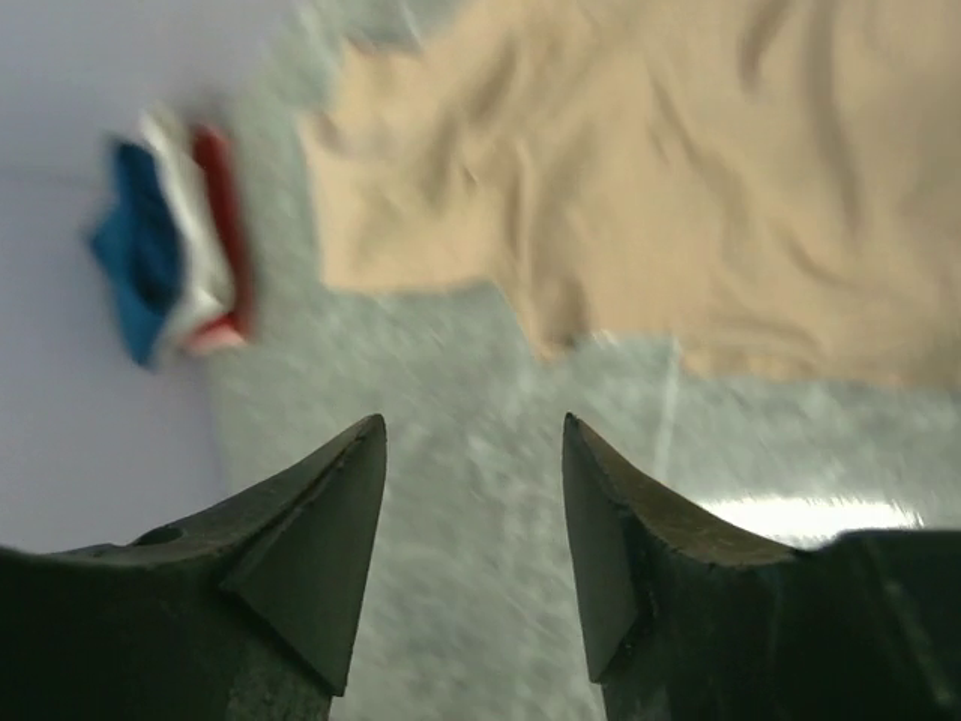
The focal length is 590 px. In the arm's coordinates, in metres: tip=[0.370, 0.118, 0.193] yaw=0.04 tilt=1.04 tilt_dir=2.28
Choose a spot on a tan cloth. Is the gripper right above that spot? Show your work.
Tan cloth: pixel (729, 176)
Spot straight below the gripper: (766, 362)
Error right in the image ≈ -0.022 m
Error up in the image ≈ 0.085 m
Image right, in the arm's axes = (cos(yaw), sin(yaw)) = (cos(0.04), sin(0.04)) = (0.999, 0.040)
Image up, in the arm's axes = (-sin(yaw), cos(yaw)) = (-0.040, 0.999)
Move = error right * image right + error up * image up = -0.022 * (0.999, 0.040) + 0.085 * (-0.040, 0.999) = (-0.025, 0.084) m
New position = tip + move = (0.370, 0.118) + (-0.025, 0.084) = (0.345, 0.202) m
Length of the move = sqrt((-0.025)^2 + 0.084^2) = 0.088 m
Lined up (within 0.02 m)? 0.088 >= 0.02, so no
